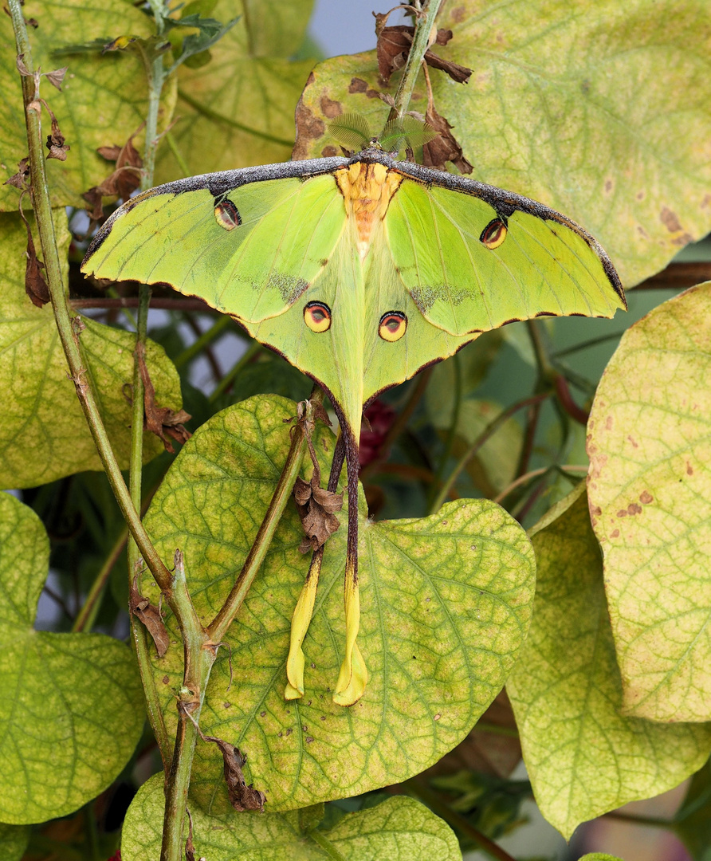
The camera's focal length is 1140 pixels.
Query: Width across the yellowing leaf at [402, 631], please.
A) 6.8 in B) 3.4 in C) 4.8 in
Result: B
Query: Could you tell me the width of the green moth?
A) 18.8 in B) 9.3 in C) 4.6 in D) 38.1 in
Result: C
